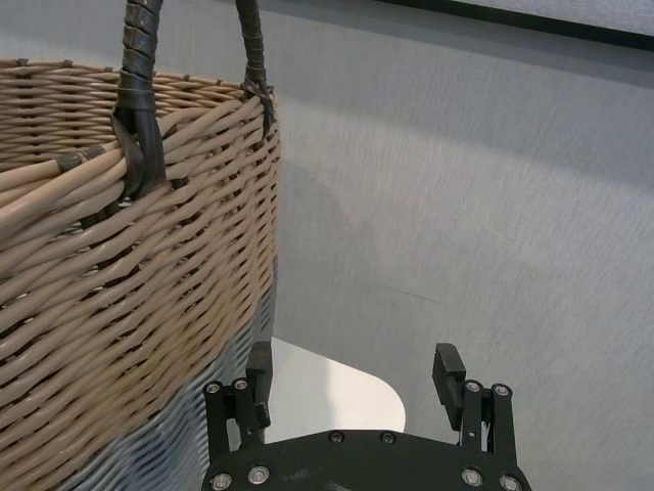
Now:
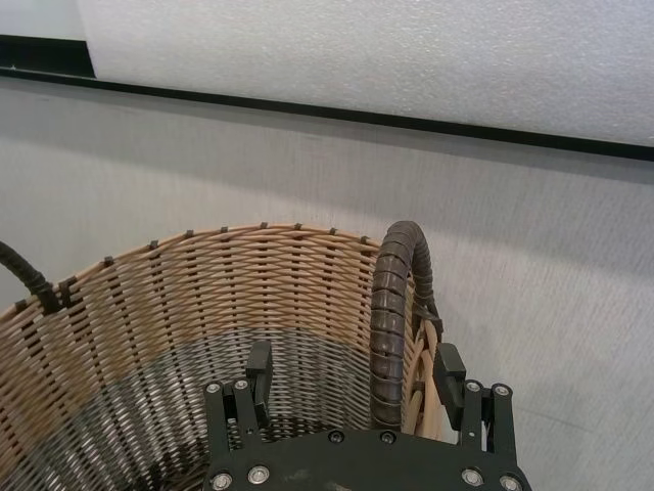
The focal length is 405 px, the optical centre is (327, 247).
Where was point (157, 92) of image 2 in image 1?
out of view
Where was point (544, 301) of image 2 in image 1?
[399, 173]
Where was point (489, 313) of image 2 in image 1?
[355, 189]
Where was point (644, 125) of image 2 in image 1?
out of view
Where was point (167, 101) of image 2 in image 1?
out of view
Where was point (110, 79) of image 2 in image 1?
out of view
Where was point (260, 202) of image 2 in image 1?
hidden
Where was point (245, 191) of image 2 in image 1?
hidden
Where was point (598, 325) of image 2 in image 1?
[442, 195]
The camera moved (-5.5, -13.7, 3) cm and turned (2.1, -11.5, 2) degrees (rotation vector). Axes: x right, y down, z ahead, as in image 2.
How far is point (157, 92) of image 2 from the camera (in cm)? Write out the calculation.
In image 1: out of view, so can't triangulate
Depth by eye ≈ 51.3 cm
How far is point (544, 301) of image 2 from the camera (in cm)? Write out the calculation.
In image 1: (399, 173)
Lens distortion: small
Corrected for the turn = (399, 173) rotated by (-2.1, 11.5, -2) degrees = (484, 180)
Disparity in y = 180 − 301 = -121 px
Pixels from centre = 180 − 247 = -67 px
Depth = (focal length × move down − pixels from centre × move ahead) ÷ disparity = (405 × (-13.7) − (-67) × 3) ÷ (-121) = (-5548.5 − (-201)) ÷ (-121) = -5347.5 ÷ (-121) = 44.2 cm
